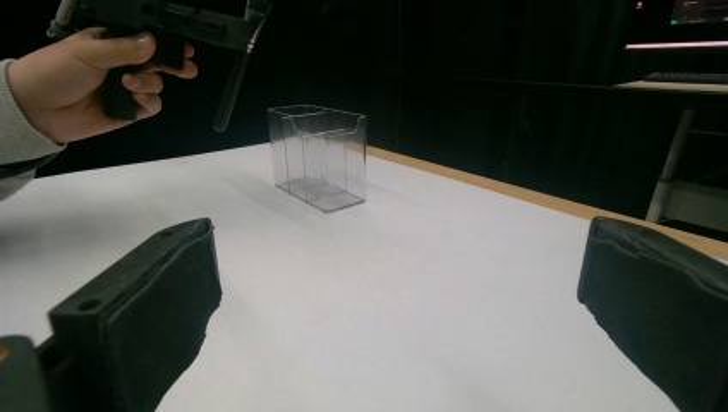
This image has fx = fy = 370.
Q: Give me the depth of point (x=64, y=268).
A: Somewhere near 304mm.
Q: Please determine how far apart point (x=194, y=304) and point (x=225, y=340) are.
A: ~175mm
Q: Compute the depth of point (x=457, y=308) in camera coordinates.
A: That's 262mm.
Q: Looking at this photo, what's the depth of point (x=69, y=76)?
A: Maybe 292mm.
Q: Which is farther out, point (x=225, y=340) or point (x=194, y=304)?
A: The more distant is point (x=225, y=340).
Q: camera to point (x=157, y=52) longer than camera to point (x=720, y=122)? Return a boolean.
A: false
